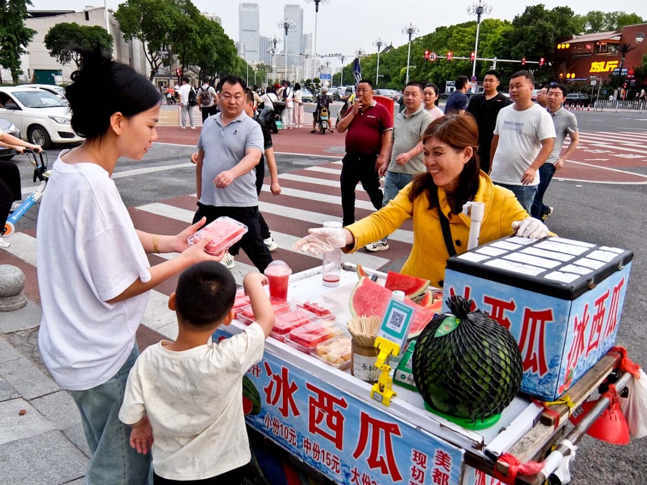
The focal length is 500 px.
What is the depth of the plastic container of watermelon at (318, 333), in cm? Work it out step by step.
Opposite edges: (292, 346), (334, 322)
Physical size ≈ 20.4 cm
Size in the image = √((334 − 292)² + (346 − 322)²) = 48 px
Depth = focal length × physical size ÷ size in the image = 500 × 20.4 ÷ 48 = 212.5 cm
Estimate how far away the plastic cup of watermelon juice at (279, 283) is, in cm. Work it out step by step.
Opposite edges: (280, 260), (273, 300)
Physical size ≈ 19.6 cm
Size in the image = √((280 − 273)² + (300 − 260)²) = 41 px
Depth = focal length × physical size ÷ size in the image = 500 × 19.6 ÷ 41 = 239.0 cm
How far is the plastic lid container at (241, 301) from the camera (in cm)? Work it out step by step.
Opposite edges: (237, 289), (245, 306)
Physical size ≈ 9.0 cm
Size in the image = √((245 − 237)² + (306 − 289)²) = 19 px
Depth = focal length × physical size ÷ size in the image = 500 × 9.0 ÷ 19 = 236.8 cm
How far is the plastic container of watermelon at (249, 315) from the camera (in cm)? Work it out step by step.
Opposite edges: (235, 319), (288, 302)
Physical size ≈ 25.6 cm
Size in the image = √((288 − 235)² + (319 − 302)²) = 56 px
Depth = focal length × physical size ÷ size in the image = 500 × 25.6 ÷ 56 = 228.6 cm
